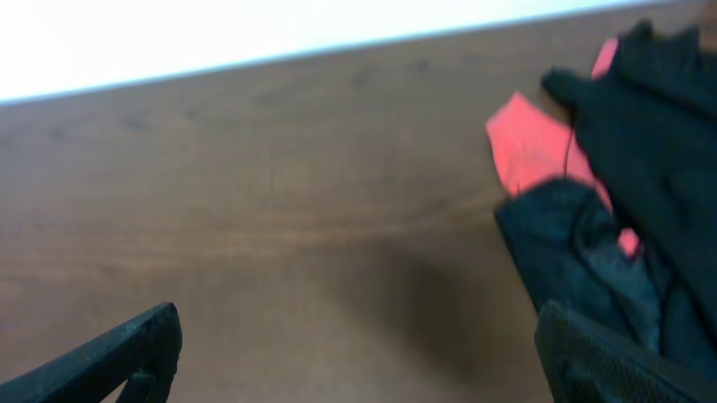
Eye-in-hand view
nearer to lens (the point at <673, 356> / the point at <332, 273>) - The point at <673, 356>
nearer to lens (the point at <614, 245> / the point at <652, 158>) - The point at <614, 245>
